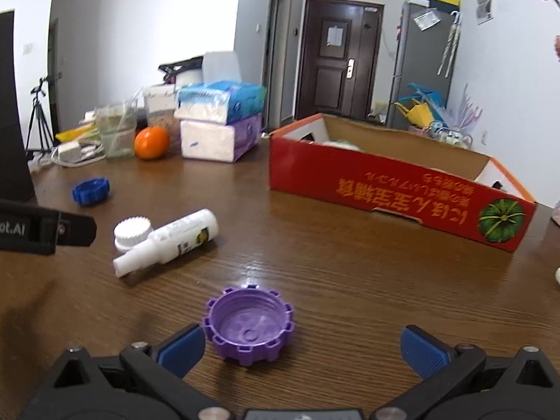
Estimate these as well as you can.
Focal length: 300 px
Find a purple cap and give the pixel.

(248, 330)

Locate a red cardboard box and estimate the distance from the camera (cm).

(400, 190), 31.8 centimetres

